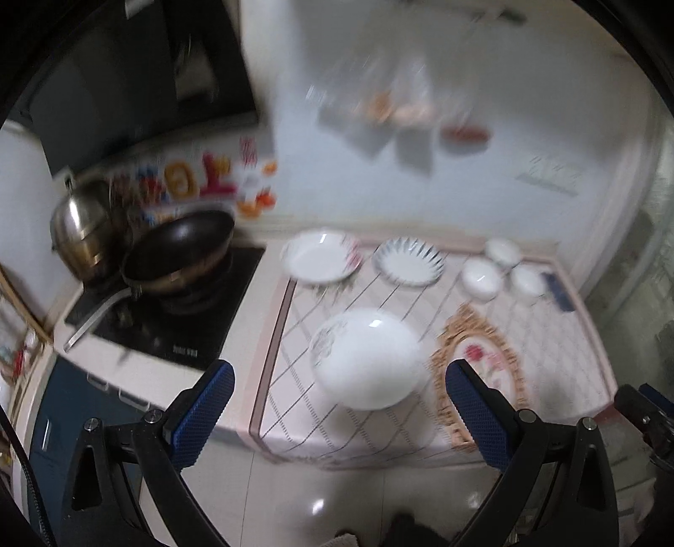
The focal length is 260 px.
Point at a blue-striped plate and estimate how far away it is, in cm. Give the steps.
Location: (408, 261)
Edge pixels: (372, 257), (444, 267)
Apparent size = √((444 - 372)² + (267 - 257)²) = 73 px
True size ≈ 19.5 cm
Distance from the camera = focal length × true size / apparent size = 260 × 19.5 / 73 = 69.5 cm
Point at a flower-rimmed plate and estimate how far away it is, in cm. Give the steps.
Location: (320, 262)
Edge pixels: (282, 257), (362, 257)
Apparent size = 362 - 282 = 80 px
True size ≈ 21.1 cm
Distance from the camera = focal length × true size / apparent size = 260 × 21.1 / 80 = 68.6 cm
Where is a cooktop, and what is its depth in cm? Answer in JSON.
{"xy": [168, 319], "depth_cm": 53.1}
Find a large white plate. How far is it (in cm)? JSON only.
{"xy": [367, 357], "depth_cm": 47.5}
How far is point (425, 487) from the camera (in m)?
0.838
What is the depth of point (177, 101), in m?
0.397
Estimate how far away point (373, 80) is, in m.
0.386
